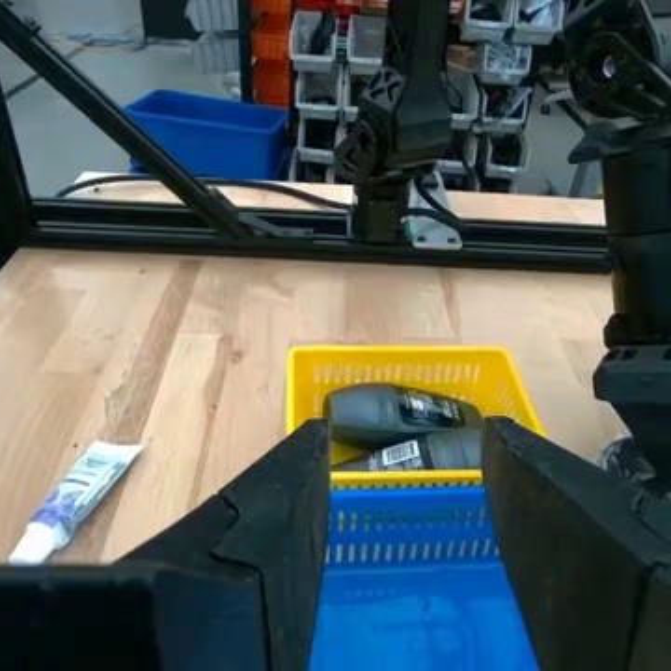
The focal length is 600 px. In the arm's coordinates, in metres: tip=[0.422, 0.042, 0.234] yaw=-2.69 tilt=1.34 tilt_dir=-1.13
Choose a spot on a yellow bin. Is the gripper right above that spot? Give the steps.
Yellow bin: pixel (468, 373)
Where the gripper would land: below the picture
Offset right in the picture ~ 0.081 m
Offset up in the picture ~ 0.254 m
Picture right, in the arm's axes = (cos(yaw), sin(yaw)) = (cos(-2.69), sin(-2.69)) = (-0.900, -0.436)
Picture up, in the arm's axes = (-sin(yaw), cos(yaw)) = (0.436, -0.900)
Move = offset right * picture right + offset up * picture up = 0.081 * (-0.900, -0.436) + 0.254 * (0.436, -0.900) = (0.038, -0.264) m
New position = tip + move = (0.422, 0.042) + (0.038, -0.264) = (0.460, -0.222) m
Distance to move = sqrt(0.038**2 + (-0.264)**2) = 0.267 m
Lined up (within 0.02 m)? 0.267 >= 0.02, so no
